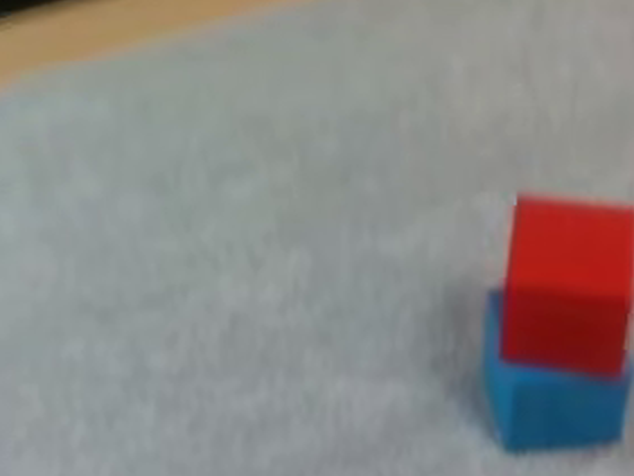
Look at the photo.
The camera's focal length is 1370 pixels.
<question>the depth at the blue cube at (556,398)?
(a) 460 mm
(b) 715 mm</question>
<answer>a</answer>
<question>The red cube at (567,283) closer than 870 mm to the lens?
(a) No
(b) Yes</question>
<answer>b</answer>
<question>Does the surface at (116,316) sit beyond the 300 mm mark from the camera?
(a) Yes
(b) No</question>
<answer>a</answer>
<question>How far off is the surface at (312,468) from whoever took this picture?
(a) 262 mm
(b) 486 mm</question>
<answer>b</answer>
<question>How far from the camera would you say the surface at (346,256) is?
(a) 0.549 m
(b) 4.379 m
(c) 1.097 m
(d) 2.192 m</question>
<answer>a</answer>
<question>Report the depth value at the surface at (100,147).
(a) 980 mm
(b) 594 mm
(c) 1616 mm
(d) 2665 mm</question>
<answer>b</answer>
